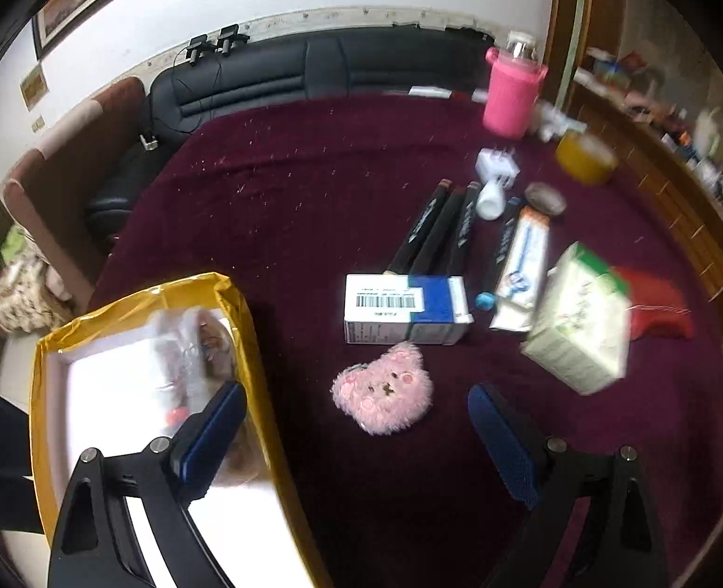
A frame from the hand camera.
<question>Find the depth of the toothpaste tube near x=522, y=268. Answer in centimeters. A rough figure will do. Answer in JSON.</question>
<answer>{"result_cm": 21}</answer>
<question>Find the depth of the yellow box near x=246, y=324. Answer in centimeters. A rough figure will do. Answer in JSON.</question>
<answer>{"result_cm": 18}</answer>
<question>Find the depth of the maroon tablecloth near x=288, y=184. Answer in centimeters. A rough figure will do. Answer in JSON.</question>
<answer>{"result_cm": 31}</answer>
